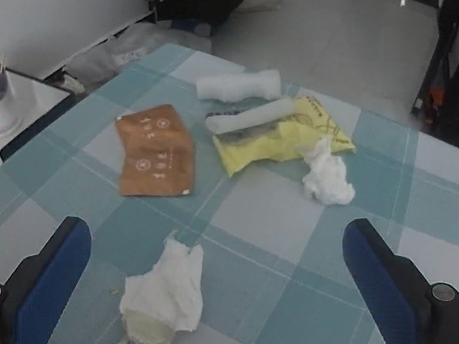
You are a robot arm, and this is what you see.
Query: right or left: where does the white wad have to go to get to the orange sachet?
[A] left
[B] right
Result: A
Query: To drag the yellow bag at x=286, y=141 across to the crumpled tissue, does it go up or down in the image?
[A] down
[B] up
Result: A
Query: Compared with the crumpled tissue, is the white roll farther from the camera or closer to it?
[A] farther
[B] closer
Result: A
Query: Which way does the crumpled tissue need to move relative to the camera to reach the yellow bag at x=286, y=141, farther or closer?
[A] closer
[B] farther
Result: B
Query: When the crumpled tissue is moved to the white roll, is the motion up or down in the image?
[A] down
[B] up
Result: B
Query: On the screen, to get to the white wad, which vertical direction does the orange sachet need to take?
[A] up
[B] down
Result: A
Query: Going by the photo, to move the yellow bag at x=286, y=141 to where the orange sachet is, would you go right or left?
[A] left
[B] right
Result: A
